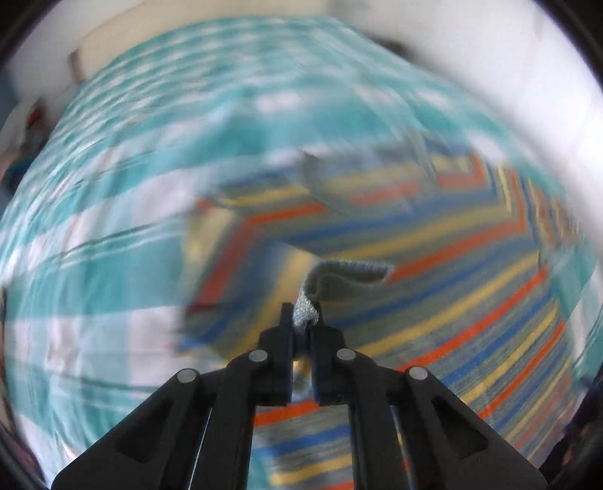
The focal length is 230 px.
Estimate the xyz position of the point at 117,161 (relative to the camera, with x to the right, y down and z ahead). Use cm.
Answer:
(-31.4, -15.1, 29.1)

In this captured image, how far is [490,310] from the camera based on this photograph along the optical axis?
0.530 ft

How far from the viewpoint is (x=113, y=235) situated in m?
0.212

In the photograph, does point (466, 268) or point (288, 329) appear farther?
point (466, 268)

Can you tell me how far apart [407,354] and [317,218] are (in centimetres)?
14.4

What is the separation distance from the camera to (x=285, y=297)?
0.577 ft

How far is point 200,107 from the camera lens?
36.4 centimetres

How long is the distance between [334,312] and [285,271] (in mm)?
50

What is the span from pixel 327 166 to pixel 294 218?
0.269ft

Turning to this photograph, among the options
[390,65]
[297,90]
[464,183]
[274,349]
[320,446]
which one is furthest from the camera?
[390,65]

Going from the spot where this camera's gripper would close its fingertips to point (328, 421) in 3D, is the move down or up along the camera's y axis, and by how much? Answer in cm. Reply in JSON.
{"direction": "down", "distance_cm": 8.8}

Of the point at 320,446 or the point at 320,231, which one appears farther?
the point at 320,231

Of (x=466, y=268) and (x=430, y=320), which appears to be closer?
(x=430, y=320)

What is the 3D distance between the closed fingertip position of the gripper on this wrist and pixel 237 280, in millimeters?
75

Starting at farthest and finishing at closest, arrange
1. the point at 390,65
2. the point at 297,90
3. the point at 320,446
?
1. the point at 390,65
2. the point at 297,90
3. the point at 320,446

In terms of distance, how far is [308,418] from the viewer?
0.133 m

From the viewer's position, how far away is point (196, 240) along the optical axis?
0.204 metres

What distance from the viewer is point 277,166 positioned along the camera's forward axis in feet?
0.828

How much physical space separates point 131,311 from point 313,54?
0.806m

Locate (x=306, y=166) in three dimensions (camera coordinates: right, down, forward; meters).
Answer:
(0.009, -0.092, 0.249)

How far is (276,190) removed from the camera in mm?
234

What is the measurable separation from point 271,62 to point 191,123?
397 mm

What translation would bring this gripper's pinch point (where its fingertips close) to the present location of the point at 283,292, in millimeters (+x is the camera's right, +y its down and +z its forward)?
(-11, -1, 47)

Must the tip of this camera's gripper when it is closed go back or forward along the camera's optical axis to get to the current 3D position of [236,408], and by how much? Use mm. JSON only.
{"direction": "back", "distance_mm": 79}

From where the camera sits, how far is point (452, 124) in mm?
309

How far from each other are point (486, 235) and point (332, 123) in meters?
0.249

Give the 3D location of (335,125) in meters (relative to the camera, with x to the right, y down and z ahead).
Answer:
(0.051, -0.171, 0.289)
